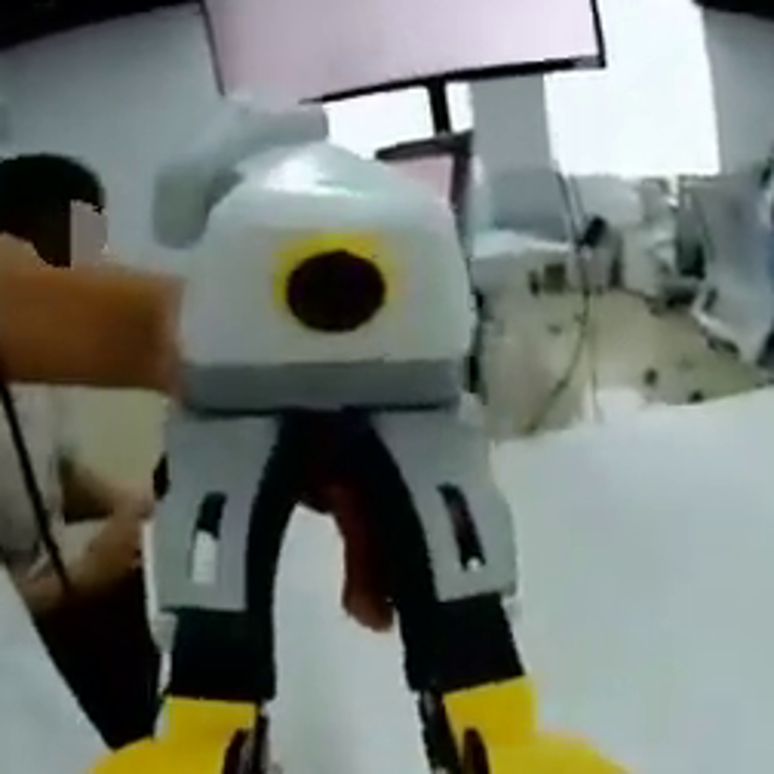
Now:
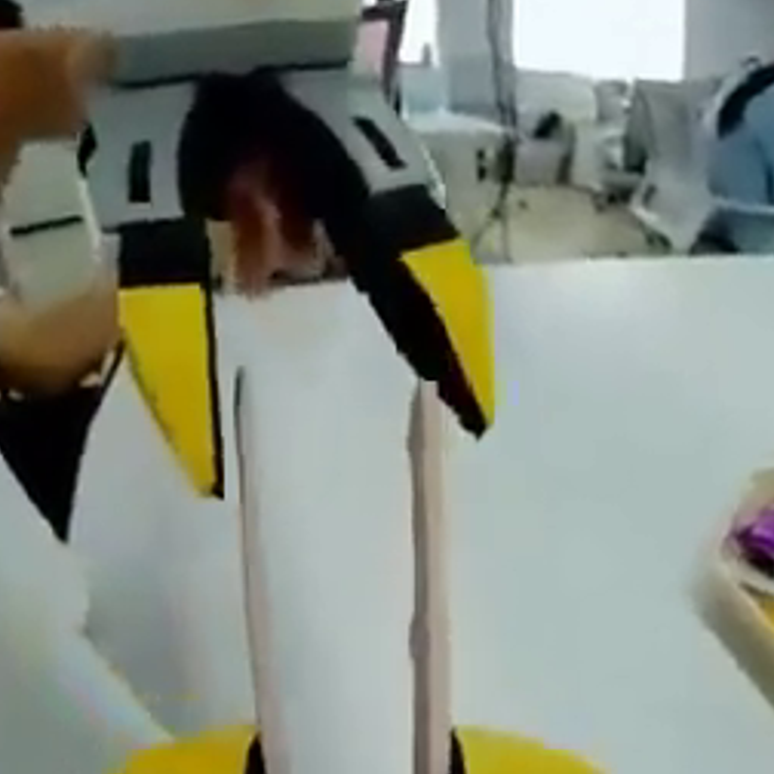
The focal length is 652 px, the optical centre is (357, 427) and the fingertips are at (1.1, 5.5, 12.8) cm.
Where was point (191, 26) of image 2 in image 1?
[272, 359]
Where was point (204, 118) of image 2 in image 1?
[285, 462]
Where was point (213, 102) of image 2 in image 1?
[295, 443]
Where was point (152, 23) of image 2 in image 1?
[228, 351]
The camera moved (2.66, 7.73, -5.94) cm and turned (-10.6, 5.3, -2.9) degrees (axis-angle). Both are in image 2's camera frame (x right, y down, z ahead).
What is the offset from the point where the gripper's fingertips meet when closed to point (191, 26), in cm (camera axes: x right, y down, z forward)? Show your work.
Same point in image 1: (272, 359)
Lens distortion: too large to triangulate
Depth ≈ 15.2 cm
Right of the camera ≈ -4.6 cm
Down from the camera ≈ -11.2 cm
From the fingertips = (right, down, depth) - fingertips = (-4.6, -11.2, 15.2) - (1.1, 5.5, 12.8) = (-5.7, -16.7, 2.4) cm
Would closing now pinch that exact spot? no
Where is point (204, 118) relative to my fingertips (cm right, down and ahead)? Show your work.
Same point in image 1: (285, 462)
Lens distortion: too large to triangulate
Depth ≈ 17.6 cm
Right of the camera ≈ -4.6 cm
Down from the camera ≈ -9.3 cm
From the fingertips = (right, down, depth) - fingertips = (-4.6, -9.3, 17.6) - (1.1, 5.5, 12.8) = (-5.7, -14.8, 4.8) cm
Would closing now pinch that exact spot? no
